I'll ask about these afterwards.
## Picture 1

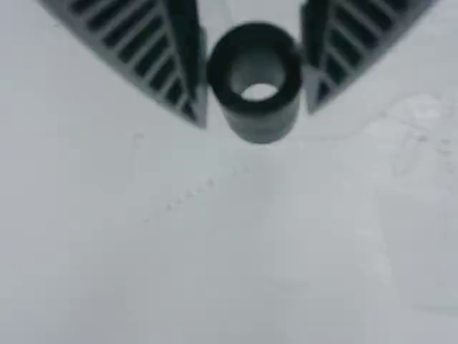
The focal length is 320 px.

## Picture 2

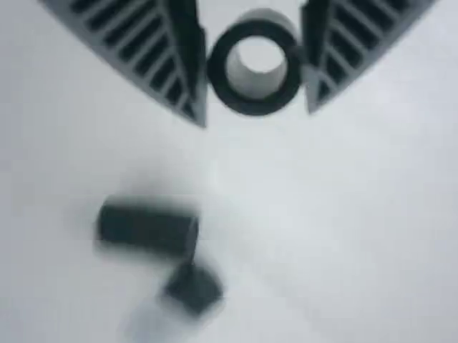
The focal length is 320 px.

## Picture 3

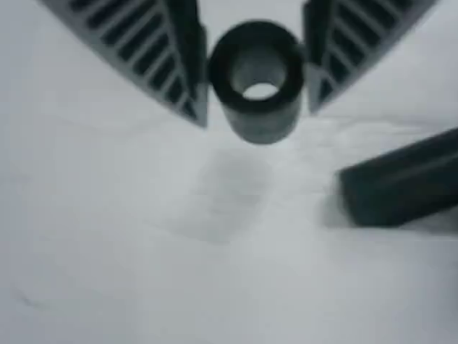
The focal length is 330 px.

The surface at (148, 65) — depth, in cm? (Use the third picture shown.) Around 6.7 centimetres.
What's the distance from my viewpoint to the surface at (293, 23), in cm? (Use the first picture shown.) Around 20.1 centimetres.
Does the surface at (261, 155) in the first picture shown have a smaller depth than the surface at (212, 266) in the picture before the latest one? Yes.
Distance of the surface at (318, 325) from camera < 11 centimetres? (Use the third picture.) No.
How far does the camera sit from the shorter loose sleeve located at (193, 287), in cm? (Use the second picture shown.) Around 23.5 centimetres.
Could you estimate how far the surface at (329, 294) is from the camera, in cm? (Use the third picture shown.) Around 18.4 centimetres.
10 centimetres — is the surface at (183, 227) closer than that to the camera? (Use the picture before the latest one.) No.
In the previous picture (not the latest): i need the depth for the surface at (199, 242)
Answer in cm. Around 24.7 centimetres.
